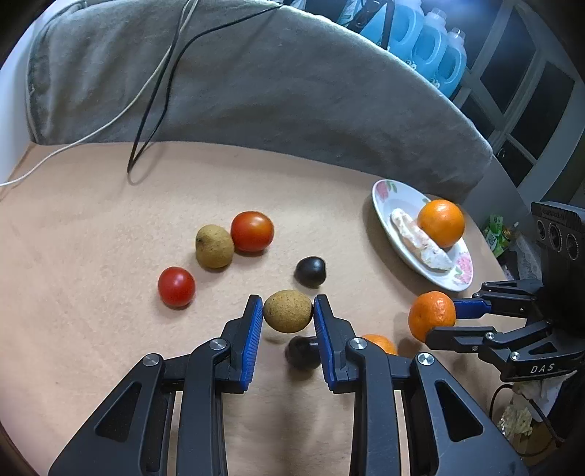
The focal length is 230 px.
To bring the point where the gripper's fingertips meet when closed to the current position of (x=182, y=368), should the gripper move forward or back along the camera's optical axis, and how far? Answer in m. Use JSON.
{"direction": "back", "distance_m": 0.062}

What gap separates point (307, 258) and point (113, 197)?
0.591ft

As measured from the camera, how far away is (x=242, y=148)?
261 mm

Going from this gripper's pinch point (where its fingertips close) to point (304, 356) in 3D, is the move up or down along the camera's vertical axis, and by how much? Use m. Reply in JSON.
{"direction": "down", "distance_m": 0.033}

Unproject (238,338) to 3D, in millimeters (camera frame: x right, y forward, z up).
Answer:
(-20, 84, -39)

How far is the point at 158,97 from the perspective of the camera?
18.2 centimetres

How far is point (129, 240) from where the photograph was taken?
0.140 m

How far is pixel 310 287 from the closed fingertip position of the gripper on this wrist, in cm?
4.6

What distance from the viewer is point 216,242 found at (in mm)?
143

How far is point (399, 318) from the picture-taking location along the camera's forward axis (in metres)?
0.181

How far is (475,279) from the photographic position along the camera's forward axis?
0.878ft

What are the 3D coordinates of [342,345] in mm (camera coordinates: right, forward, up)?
(21, 79, -40)

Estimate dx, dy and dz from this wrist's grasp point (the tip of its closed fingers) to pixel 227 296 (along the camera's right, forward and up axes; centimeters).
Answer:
(-4.1, 1.5, -0.2)

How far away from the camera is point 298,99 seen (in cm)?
22.4

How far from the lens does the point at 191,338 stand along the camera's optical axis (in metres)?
0.120

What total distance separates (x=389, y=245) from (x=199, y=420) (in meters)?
0.248

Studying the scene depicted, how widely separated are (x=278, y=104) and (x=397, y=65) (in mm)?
164

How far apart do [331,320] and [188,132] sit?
25.5 centimetres

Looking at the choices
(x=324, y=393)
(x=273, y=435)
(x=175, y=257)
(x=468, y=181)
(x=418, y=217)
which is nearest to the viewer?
(x=273, y=435)

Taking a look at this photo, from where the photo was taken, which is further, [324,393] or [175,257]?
[175,257]

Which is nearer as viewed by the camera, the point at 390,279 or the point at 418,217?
the point at 390,279

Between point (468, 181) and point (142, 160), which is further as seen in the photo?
point (468, 181)

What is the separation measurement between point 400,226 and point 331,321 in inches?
8.04

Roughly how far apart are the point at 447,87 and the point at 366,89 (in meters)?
0.478

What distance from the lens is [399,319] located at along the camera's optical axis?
18.0cm

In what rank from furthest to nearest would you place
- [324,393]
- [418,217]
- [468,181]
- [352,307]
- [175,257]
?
[468,181]
[418,217]
[352,307]
[175,257]
[324,393]

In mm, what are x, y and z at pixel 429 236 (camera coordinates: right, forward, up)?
(179, 246, 8)
